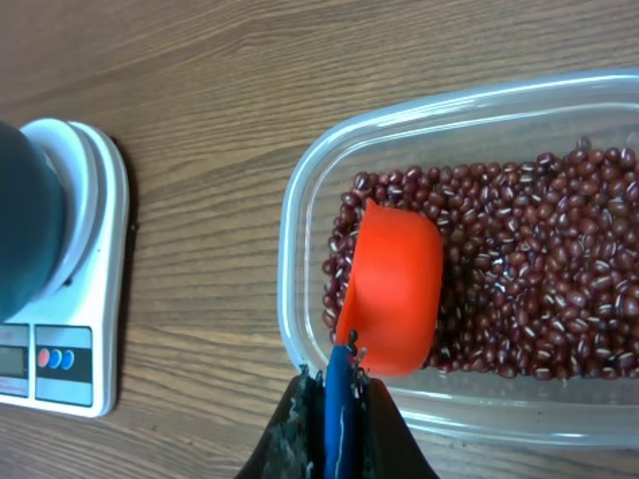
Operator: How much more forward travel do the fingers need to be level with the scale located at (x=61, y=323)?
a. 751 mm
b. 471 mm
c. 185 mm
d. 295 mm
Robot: c.
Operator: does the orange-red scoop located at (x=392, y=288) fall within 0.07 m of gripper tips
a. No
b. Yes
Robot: b.
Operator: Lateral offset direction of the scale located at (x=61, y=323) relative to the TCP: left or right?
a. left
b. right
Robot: a.
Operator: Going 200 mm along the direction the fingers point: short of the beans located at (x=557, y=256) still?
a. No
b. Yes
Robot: a.
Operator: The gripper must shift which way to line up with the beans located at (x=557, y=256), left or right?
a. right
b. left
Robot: a.
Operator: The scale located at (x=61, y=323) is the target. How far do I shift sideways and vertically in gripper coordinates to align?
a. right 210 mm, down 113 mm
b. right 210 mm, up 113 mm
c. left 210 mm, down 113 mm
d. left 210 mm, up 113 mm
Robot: c.
